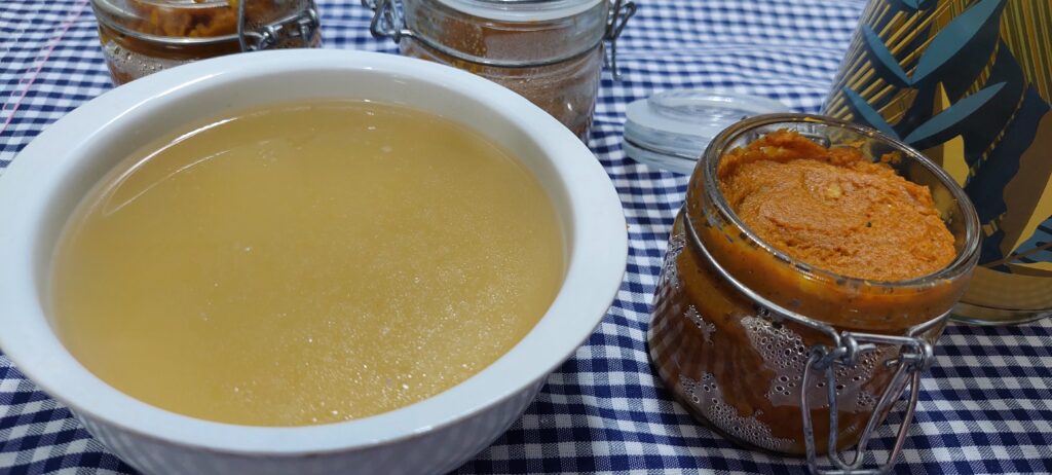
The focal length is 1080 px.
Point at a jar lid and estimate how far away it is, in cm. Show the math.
Pixel: (685, 123)
Endpoints: (624, 142), (784, 104)
Size in the image = √((784 − 624)² + (142 − 104)²) = 164 px
True size ≈ 7.5 cm
Distance from the camera = focal length × true size ÷ size in the image = 1080 × 7.5 ÷ 164 = 49.4 cm
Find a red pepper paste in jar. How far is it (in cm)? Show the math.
Pixel: (803, 269)
Endpoints: (687, 408), (911, 159)
Size in the image = √((911 − 687)² + (408 − 159)²) = 335 px
True size ≈ 10.7 cm
Distance from the camera = focal length × true size ÷ size in the image = 1080 × 10.7 ÷ 335 = 34.5 cm
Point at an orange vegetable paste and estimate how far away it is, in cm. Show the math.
Pixel: (835, 209)
Endpoints: (719, 165), (955, 255)
Size in the image = √((955 − 719)² + (255 − 165)²) = 253 px
True size ≈ 8.3 cm
Distance from the camera = focal length × true size ÷ size in the image = 1080 × 8.3 ÷ 253 = 35.4 cm
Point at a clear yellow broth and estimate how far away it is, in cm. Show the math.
Pixel: (307, 265)
Endpoints: (54, 291), (560, 235)
Size in the image = √((560 − 54)² + (291 − 235)²) = 509 px
True size ≈ 16.7 cm
Distance from the camera = focal length × true size ÷ size in the image = 1080 × 16.7 ÷ 509 = 35.4 cm
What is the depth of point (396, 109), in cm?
41.5
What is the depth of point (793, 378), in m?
0.337
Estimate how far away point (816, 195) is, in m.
0.361
